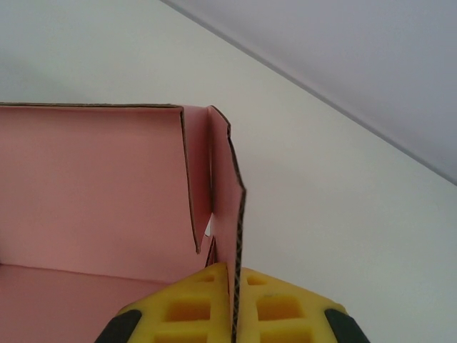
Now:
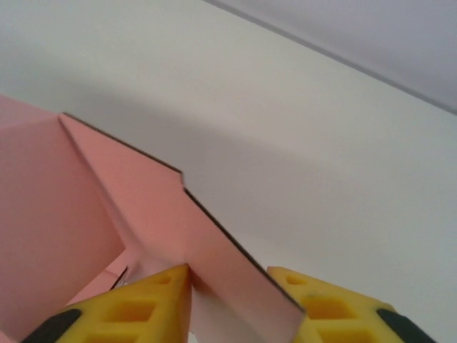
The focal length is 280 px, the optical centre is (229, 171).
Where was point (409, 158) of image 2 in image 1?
[396, 208]
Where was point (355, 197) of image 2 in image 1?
[355, 246]
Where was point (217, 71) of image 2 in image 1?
[227, 106]
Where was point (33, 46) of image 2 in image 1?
[31, 56]
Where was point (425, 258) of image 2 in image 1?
[415, 309]
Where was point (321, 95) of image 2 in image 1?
[322, 140]
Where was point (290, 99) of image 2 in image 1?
[294, 142]
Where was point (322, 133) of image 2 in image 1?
[324, 180]
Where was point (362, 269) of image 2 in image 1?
[363, 322]
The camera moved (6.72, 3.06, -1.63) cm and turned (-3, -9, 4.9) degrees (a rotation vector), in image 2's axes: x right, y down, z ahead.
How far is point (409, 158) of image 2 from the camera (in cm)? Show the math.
Same point in image 1: (396, 208)
Lens distortion: small
Without the rotation = (396, 208) rotated by (3, 9, -4.9) degrees = (464, 179)
Shift in x = 464 - 409 = 55 px
Pixels from centre = 464 - 229 = 235 px
Depth = (focal length * move right - pixels from centre * move ahead) / shift = (280 * 6.72 - 235 * (-1.63)) / 55 = (1881.6 - (-383.05)) / 55 = 2264.65 / 55 = 41.2 cm
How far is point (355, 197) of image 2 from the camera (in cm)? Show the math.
Same point in image 1: (355, 246)
Lens distortion: small
Without the rotation = (355, 246) rotated by (3, 9, -4.9) degrees = (416, 223)
Shift in x = 416 - 355 = 61 px
Pixels from centre = 416 - 229 = 187 px
Depth = (focal length * move right - pixels from centre * move ahead) / shift = (280 * 6.72 - 187 * (-1.63)) / 61 = (1881.6 - (-304.81)) / 61 = 2186.41 / 61 = 35.8 cm
